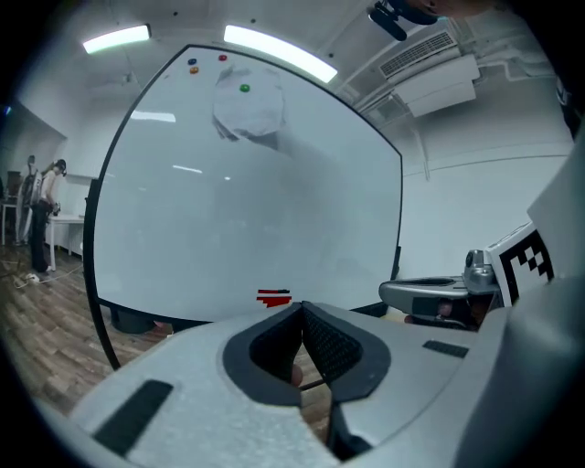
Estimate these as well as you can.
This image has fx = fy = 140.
Prompt: What distance is the spot at (275, 319) from the camera at, in centimeters? No need to be exact. Don't use digits.
Response: eight centimetres

Prompt: Guess how far the spot at (239, 164) is from the lens. Give it in centimeters. No need to be exact. Don't use digits.
Response: thirty-one centimetres

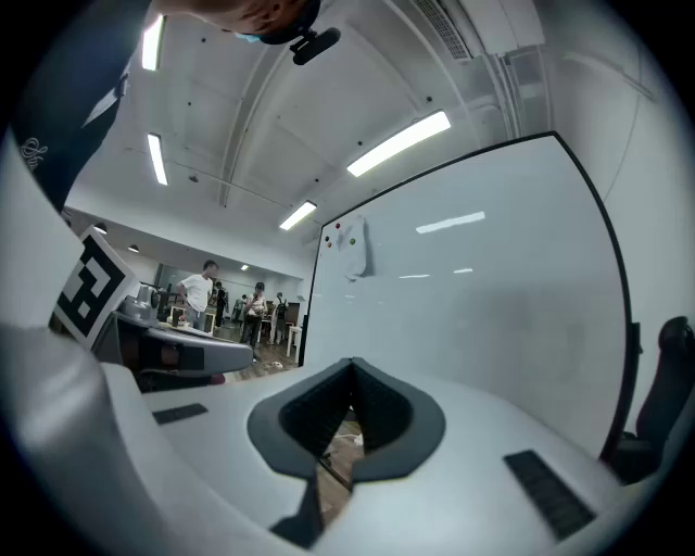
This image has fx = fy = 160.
Prompt: What distance is the spot at (206, 197) from the camera at, in centimeters? No need to be exact. Don't use digits.
Response: two hundred eighty-five centimetres

Prompt: Guess how far the spot at (404, 321) is from the lens. Give it in centimeters. No need to be exact. Don't use digits.
Response: forty-nine centimetres

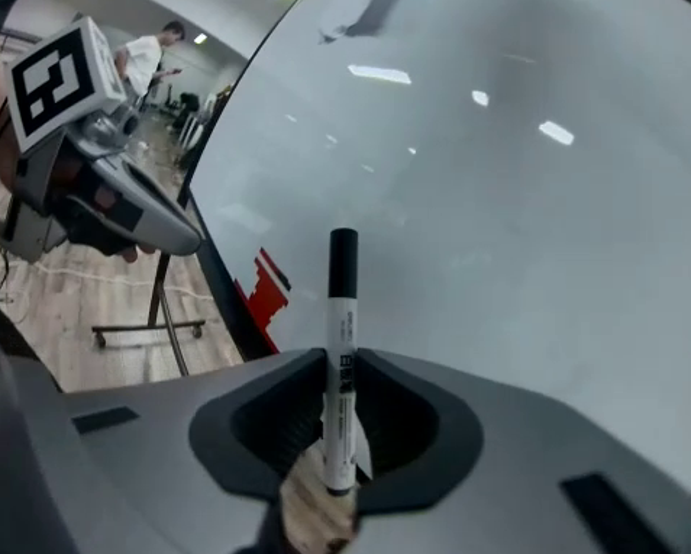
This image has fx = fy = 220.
Prompt: What distance is the spot at (423, 183) from the camera at, in centimeters? No need to be exact. Don't use digits.
Response: twenty centimetres

Prompt: Guess how far the spot at (425, 153) is from the lens. Give it in centimeters. No need to be exact. Don't use digits.
Response: twenty centimetres

